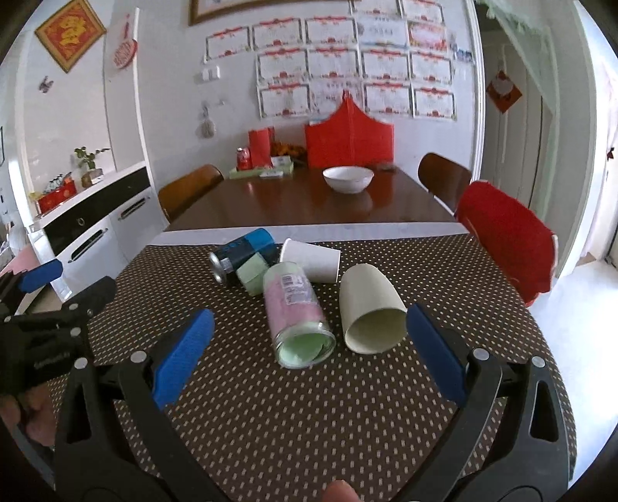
is pixel (162,124) nearer to camera compared to pixel (226,393)
no
which is nearer, pixel (279,144) or the beige cup seen at (371,309)
the beige cup seen at (371,309)
Need the farther of pixel (268,307) and pixel (426,180) from the camera.
pixel (426,180)
Which would the camera see as farther away: pixel (218,158) or pixel (414,354)?
pixel (218,158)
What distance is there between pixel (414,354) and pixel (226,393) (inches)?
approx. 9.2 in
Find the real distance, not the image one, between the beige cup seen at (371,309) and pixel (426,180). [inches]
approx. 38.5 in
What is the true 3D distance from pixel (268,307) to pixel (279,144) (inches)?
approx. 42.3 in
Estimate, in the real 3D scene, the distance from pixel (218,158) to pixel (162,124). [inches]
approx. 18.8 in
